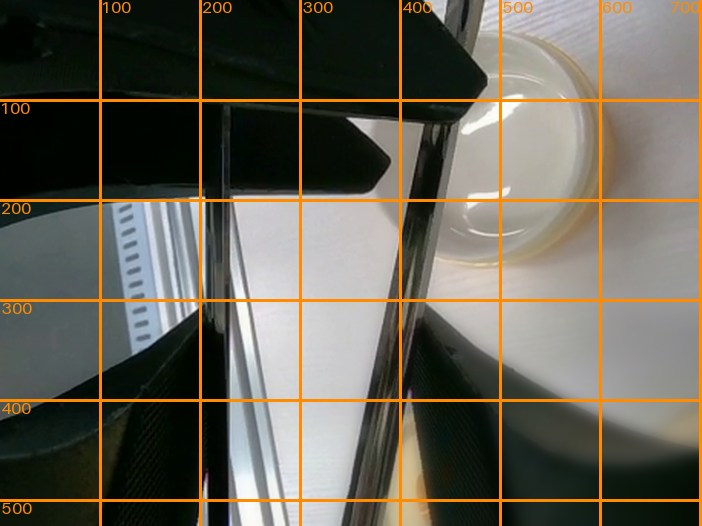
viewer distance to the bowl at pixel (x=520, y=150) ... 313 millimeters
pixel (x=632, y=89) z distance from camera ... 294 millimeters
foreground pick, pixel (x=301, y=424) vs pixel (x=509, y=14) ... pixel (x=509, y=14)
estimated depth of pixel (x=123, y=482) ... 73 millimeters
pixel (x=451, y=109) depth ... 106 millimeters
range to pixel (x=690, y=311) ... 284 millimeters
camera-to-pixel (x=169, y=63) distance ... 85 millimeters
